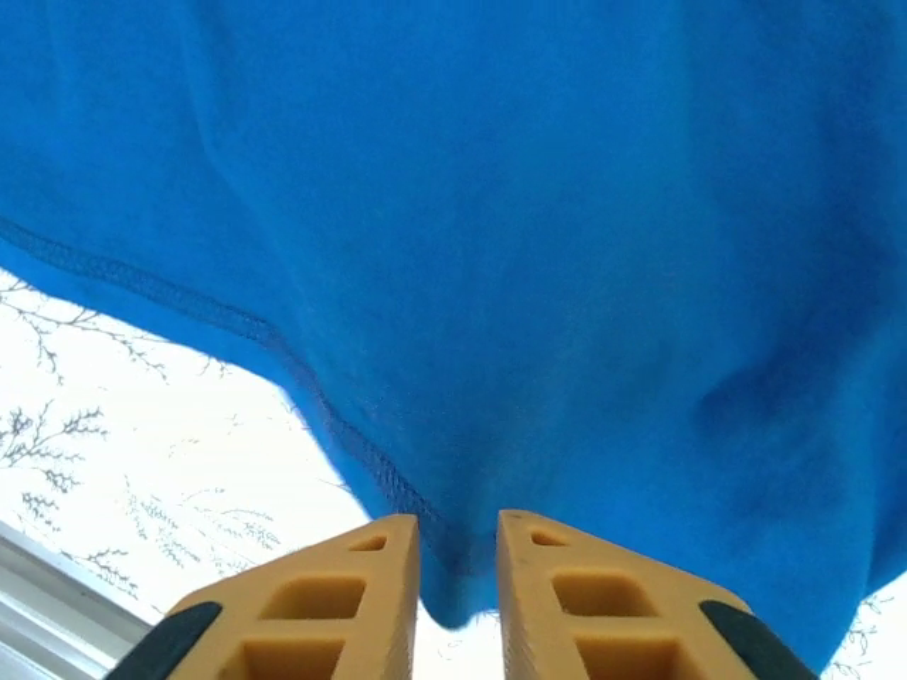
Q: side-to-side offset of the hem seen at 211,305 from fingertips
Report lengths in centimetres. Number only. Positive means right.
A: -7.5
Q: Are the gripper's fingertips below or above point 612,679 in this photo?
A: above
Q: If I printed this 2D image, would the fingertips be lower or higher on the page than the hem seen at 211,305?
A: lower
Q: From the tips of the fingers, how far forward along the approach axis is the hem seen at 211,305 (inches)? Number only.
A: 3.5
